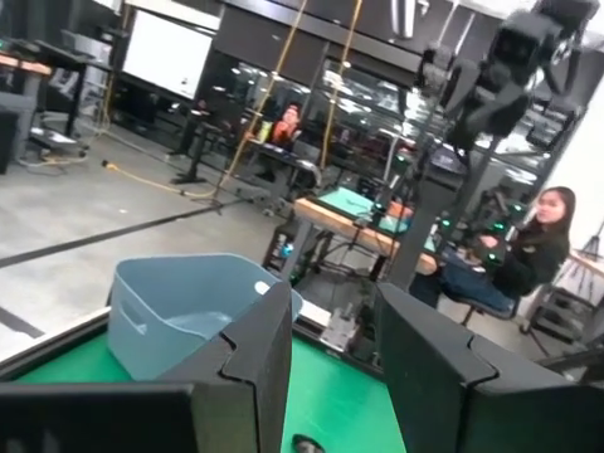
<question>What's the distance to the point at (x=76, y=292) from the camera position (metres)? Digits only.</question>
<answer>2.00</answer>
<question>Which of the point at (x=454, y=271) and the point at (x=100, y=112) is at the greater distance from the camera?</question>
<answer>point at (x=100, y=112)</answer>
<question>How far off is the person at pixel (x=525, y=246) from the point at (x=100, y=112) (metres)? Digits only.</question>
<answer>4.93</answer>
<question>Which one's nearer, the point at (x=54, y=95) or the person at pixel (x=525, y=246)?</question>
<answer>person at pixel (x=525, y=246)</answer>
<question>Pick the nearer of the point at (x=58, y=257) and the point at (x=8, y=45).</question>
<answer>point at (x=58, y=257)</answer>
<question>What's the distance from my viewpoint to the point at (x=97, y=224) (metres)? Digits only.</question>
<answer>2.79</answer>
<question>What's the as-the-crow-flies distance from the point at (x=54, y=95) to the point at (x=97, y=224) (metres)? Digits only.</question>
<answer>1.97</answer>
